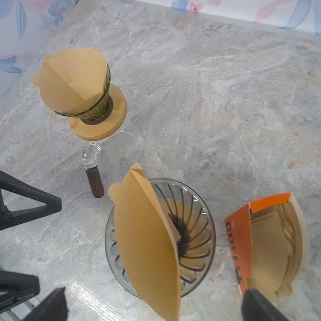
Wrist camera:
The folded filter at column 147, row 253 sideways from the fingers: how far?
The TCP must translate sideways to align with the folded filter at column 147, row 253, by 0.005 m left.
What is the projected distance from the fingertips to the folded filter at column 147, row 253 along the approach direction?
Moving straight along its axis, the tool tip reaches the level of the folded filter at column 147, row 253 after 0.061 m.
